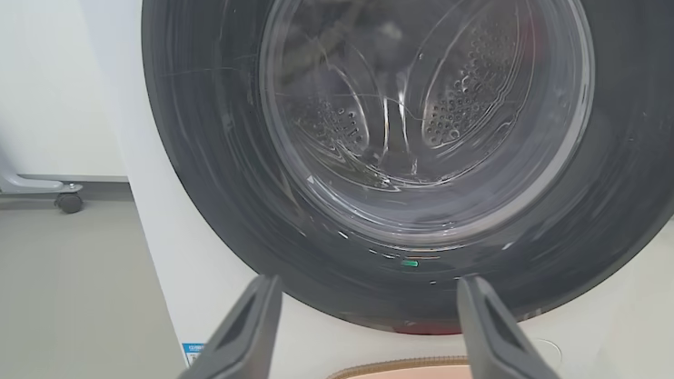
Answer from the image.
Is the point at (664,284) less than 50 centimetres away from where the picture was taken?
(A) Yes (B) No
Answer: B
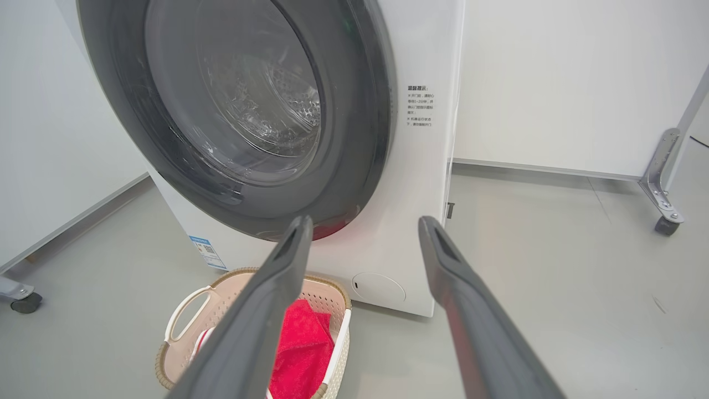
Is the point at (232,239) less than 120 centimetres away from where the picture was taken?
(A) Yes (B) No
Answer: A
